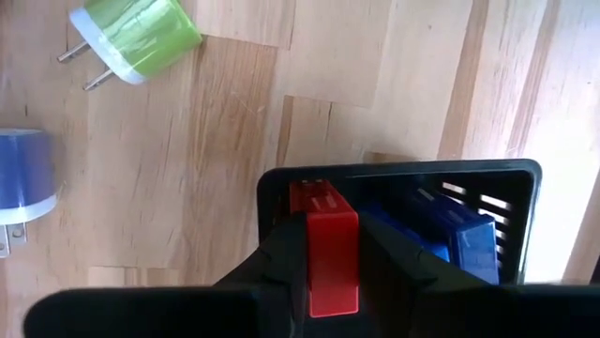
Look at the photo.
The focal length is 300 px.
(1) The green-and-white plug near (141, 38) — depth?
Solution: 10.9 cm
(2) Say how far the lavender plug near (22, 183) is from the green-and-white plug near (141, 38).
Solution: 7.3 cm
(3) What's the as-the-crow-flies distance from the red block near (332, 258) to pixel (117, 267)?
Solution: 12.6 cm
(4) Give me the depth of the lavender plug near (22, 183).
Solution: 11.7 cm
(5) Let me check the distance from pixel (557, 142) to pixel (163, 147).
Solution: 22.6 cm
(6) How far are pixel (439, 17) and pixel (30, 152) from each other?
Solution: 19.5 cm
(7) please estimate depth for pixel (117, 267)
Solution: 15.4 cm
